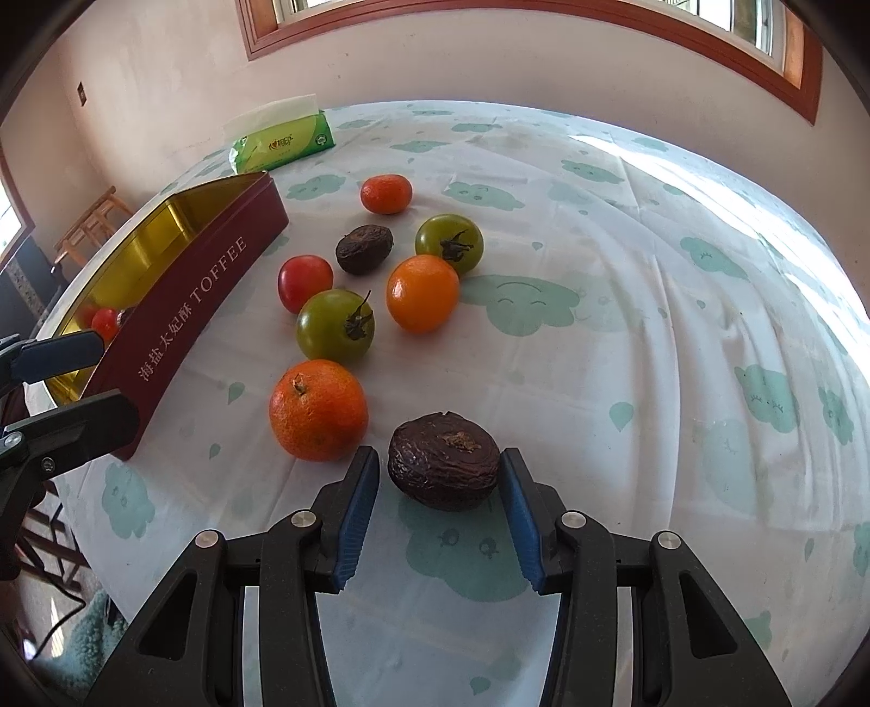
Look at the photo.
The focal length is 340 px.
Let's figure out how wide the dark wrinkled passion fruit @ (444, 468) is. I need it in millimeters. Approx. 37 mm
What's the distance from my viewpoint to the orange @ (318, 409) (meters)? Approx. 0.113 m
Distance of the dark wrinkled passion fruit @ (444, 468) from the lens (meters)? Approx. 0.102 m
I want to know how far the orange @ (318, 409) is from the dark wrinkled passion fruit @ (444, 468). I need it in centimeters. Approx. 4.9 cm
